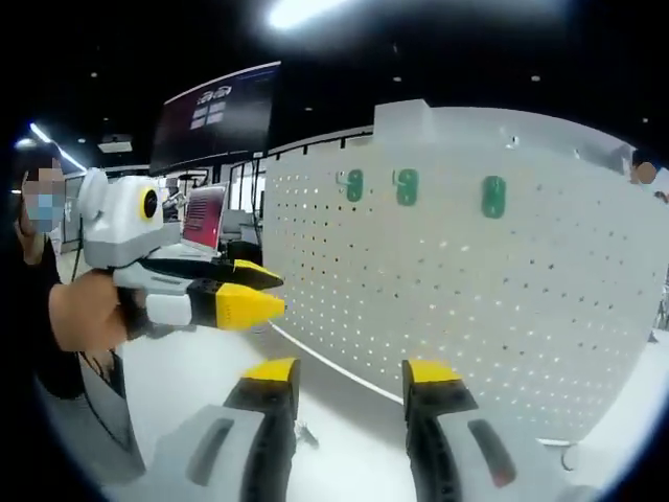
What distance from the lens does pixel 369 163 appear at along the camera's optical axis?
275mm

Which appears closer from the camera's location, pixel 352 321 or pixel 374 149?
pixel 374 149

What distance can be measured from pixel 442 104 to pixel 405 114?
0.545 m

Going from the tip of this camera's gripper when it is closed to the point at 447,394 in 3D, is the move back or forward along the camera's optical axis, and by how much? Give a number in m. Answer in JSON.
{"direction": "back", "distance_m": 0.067}

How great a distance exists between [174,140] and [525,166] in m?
1.001

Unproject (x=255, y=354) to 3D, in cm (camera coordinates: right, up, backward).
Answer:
(-18.4, -19.3, -38.2)

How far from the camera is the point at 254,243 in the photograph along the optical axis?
2620mm

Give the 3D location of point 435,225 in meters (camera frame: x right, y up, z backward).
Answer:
(0.098, 0.036, -0.235)

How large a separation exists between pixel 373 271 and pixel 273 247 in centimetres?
24.0

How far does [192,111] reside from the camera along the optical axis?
0.530m

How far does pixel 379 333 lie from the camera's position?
301 millimetres

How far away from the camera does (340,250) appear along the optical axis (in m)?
0.327

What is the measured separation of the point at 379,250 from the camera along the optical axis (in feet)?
0.933

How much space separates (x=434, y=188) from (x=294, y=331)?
373 mm

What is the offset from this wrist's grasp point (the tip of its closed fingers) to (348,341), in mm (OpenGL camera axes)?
(-10, -82, -214)

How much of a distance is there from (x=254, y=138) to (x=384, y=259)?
53.5 cm

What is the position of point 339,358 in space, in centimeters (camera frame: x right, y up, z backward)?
(-1.6, -17.8, -36.1)

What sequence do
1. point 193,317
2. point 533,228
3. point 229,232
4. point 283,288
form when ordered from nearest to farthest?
1. point 193,317
2. point 533,228
3. point 283,288
4. point 229,232

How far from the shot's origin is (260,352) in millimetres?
388

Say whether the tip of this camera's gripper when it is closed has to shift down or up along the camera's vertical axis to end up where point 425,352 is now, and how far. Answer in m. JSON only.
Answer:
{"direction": "down", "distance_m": 0.071}

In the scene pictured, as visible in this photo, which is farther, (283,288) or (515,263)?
(283,288)

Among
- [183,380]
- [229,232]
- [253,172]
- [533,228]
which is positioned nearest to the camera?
[533,228]

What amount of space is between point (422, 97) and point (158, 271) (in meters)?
3.088

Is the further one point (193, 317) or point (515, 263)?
point (515, 263)

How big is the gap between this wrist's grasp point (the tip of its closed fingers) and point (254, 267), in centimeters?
12.1

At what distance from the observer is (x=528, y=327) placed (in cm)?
17.4

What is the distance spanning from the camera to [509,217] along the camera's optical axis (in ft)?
0.592
